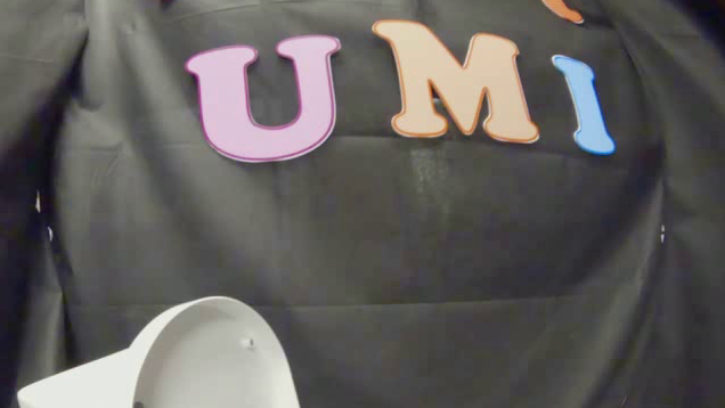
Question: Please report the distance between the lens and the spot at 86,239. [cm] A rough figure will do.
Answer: Approx. 62cm.

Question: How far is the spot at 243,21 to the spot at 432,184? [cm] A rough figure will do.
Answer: Approx. 57cm.

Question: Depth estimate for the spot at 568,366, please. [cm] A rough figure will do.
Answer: Approx. 75cm.

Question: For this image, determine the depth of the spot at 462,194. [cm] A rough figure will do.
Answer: Approx. 75cm.

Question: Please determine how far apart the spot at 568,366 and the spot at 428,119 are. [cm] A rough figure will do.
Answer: Approx. 73cm.

